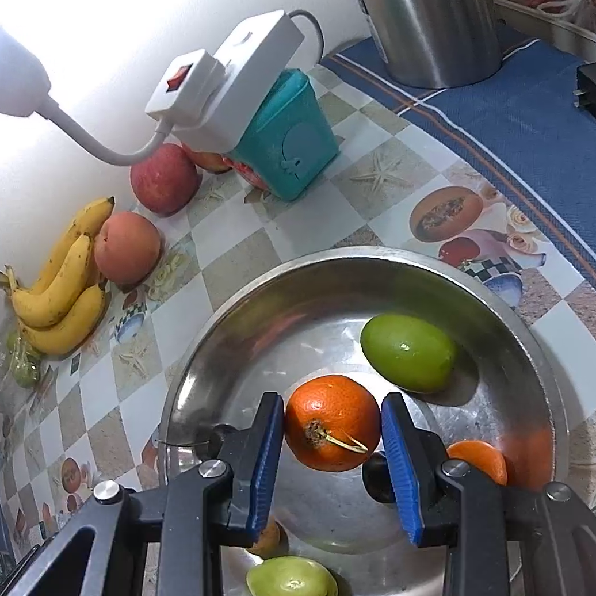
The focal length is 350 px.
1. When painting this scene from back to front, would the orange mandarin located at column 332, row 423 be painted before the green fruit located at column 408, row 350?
No
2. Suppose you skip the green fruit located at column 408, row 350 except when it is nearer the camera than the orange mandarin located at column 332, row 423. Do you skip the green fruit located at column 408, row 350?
Yes
